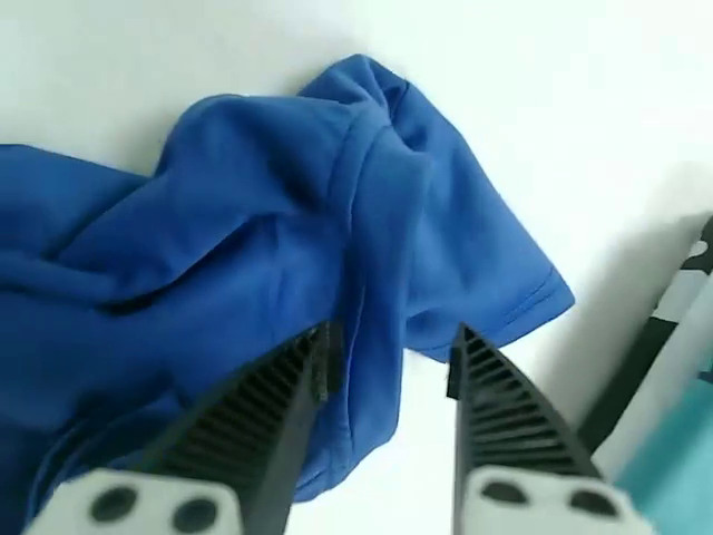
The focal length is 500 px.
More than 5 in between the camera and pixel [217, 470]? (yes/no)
no
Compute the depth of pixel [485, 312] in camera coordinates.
~7.1 in
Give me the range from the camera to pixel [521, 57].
~7.2 in
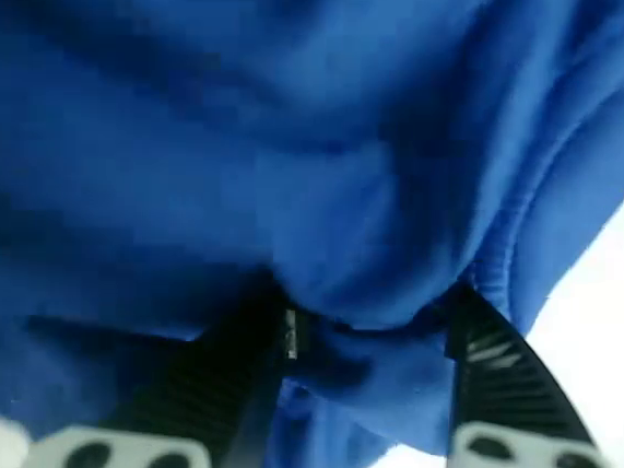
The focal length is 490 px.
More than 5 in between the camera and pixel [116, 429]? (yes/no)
no
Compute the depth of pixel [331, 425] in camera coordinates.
~5.4 in
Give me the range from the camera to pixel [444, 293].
~4.7 in
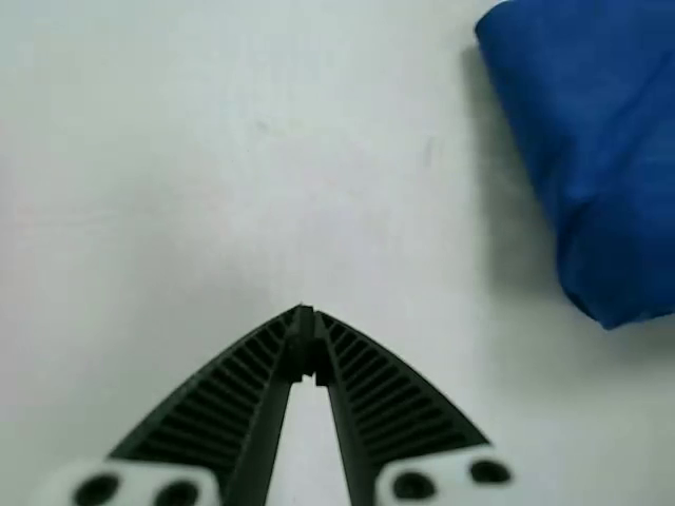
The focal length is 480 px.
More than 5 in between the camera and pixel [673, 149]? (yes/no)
yes
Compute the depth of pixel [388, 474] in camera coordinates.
~2.9 in
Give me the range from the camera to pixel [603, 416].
~6.6 in
